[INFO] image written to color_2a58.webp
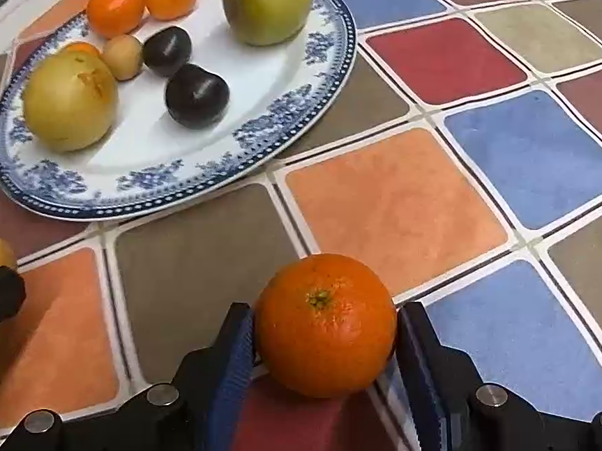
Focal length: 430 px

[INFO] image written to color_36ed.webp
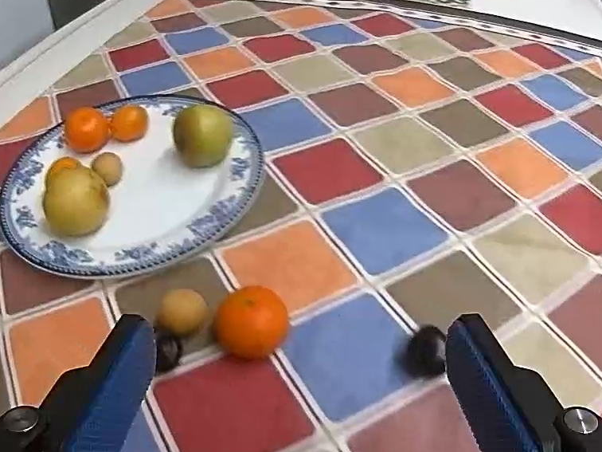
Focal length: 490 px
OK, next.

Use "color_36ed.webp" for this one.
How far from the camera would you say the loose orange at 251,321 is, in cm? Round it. The camera is 25 centimeters from the loose orange at 251,321.
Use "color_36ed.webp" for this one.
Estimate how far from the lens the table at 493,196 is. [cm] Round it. Somewhere near 36 centimeters.
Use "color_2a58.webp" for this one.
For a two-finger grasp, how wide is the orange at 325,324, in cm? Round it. The orange at 325,324: about 4 centimeters.
